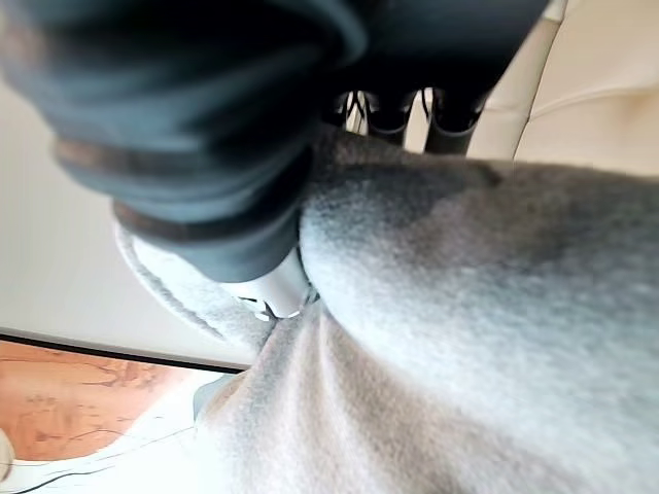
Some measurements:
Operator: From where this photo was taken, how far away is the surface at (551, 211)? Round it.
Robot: Approximately 6 centimeters.
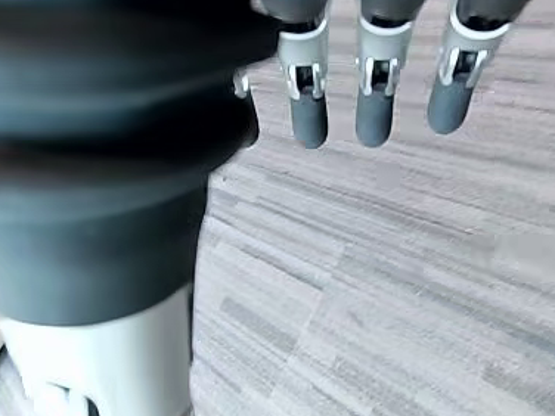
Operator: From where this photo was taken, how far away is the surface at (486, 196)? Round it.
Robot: Approximately 70 centimeters.
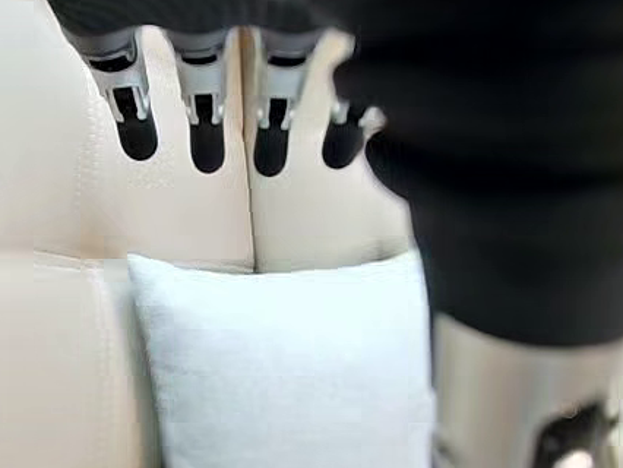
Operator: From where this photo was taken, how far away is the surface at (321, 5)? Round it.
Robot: Approximately 6 centimeters.
